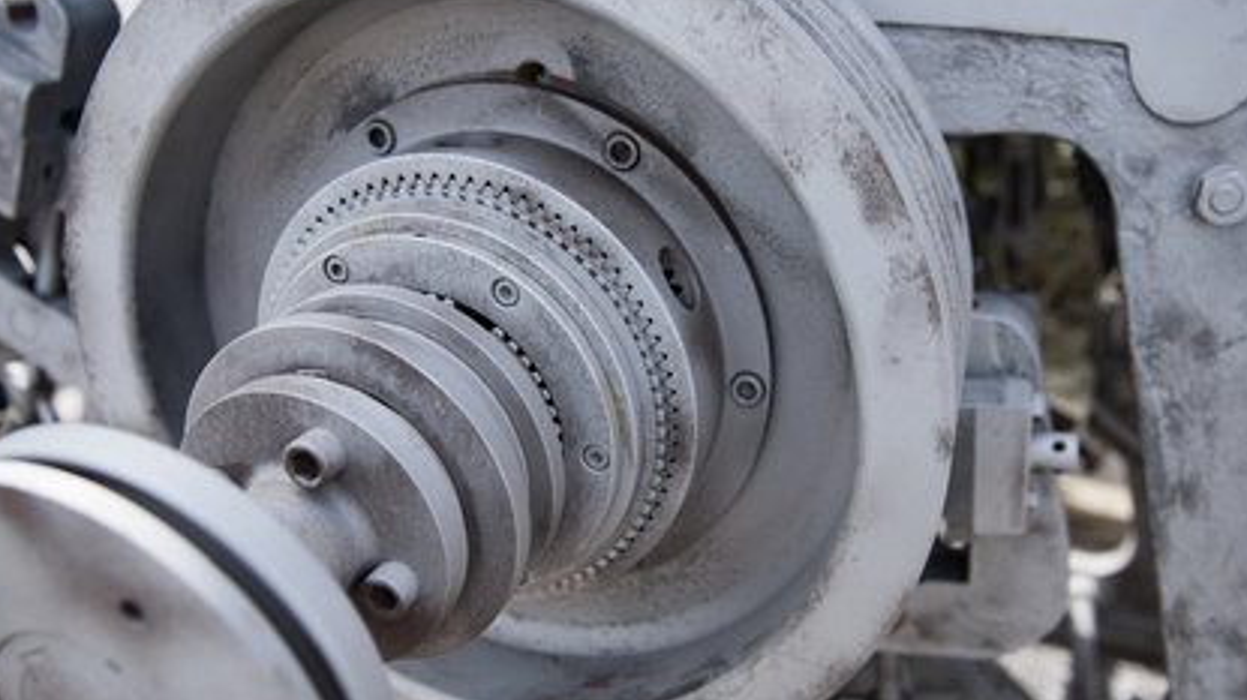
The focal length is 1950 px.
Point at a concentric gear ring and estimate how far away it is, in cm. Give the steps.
Position in the image: (542, 235)
Endpoints: (356, 175), (689, 455)
Size in the image = sqrt((689 - 356)^2 + (455 - 175)^2) = 435 px
True size ≈ 15.5 cm
Depth = focal length * true size / size in the image = 1950 * 15.5 / 435 = 69.5 cm
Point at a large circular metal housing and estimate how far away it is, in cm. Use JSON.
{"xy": [133, 674], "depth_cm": 57.8}
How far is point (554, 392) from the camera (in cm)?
66.7
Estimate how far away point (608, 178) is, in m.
0.70
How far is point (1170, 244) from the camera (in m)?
0.72
